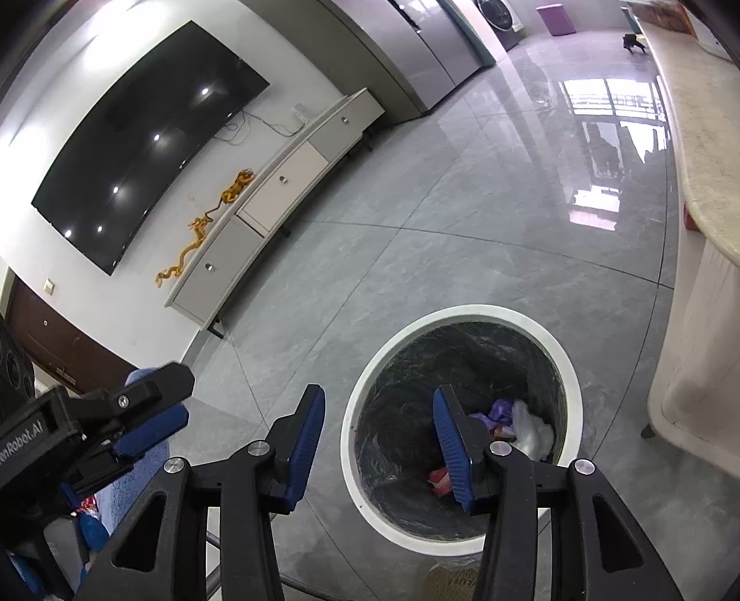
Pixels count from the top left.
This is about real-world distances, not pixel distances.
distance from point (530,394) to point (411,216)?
77.7cm
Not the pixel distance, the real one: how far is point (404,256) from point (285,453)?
81.9cm
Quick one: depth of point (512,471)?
6.1cm
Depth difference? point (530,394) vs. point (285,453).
23.5cm
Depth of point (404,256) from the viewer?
86.1cm
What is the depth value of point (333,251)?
119.1cm
